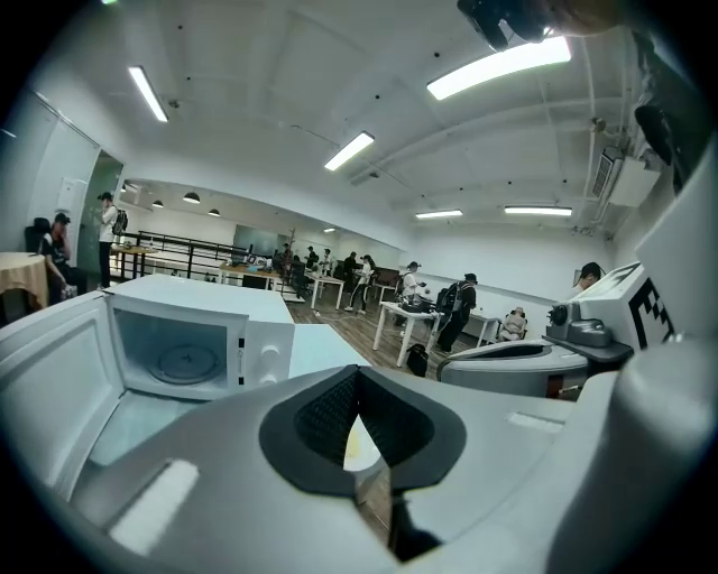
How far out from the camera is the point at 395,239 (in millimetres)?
5173

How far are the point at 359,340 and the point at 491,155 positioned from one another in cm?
368.0

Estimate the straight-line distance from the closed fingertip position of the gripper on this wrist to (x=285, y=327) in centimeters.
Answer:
25.9

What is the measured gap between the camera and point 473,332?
3.529 metres

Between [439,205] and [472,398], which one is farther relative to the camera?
[439,205]

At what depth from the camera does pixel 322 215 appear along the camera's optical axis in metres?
3.790

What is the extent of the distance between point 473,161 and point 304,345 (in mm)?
3537

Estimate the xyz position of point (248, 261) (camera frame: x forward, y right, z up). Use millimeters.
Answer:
(2602, -1880, 377)

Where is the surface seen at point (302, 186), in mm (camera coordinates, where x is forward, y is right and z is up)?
(3360, -1232, 2163)

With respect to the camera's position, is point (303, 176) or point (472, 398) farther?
point (303, 176)

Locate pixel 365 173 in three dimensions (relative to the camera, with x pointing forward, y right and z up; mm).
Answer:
(3415, 167, 2499)

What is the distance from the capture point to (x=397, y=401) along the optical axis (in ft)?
0.207

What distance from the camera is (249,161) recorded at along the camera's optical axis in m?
2.623

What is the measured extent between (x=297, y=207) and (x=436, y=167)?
2980 mm

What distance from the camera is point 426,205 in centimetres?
417.2

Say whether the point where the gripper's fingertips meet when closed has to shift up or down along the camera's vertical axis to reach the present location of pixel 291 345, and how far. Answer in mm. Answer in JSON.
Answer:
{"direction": "down", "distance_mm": 77}

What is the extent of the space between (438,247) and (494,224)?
5.604ft

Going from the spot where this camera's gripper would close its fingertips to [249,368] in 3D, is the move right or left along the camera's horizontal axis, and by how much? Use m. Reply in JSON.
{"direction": "left", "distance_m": 0.226}

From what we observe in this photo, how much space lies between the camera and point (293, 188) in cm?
327.7

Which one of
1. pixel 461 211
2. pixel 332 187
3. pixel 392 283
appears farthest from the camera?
pixel 392 283

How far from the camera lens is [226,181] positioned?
2496 mm

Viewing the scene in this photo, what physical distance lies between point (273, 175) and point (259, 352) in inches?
154.63

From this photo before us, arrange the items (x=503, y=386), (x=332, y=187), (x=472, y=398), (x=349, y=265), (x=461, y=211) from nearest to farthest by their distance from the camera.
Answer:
1. (x=472, y=398)
2. (x=503, y=386)
3. (x=461, y=211)
4. (x=332, y=187)
5. (x=349, y=265)

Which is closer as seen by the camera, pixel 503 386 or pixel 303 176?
pixel 503 386

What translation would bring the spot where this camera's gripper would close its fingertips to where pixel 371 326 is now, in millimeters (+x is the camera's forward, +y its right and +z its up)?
(3256, 279, -829)

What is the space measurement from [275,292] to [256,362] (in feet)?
0.986

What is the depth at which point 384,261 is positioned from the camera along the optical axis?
5.833 meters
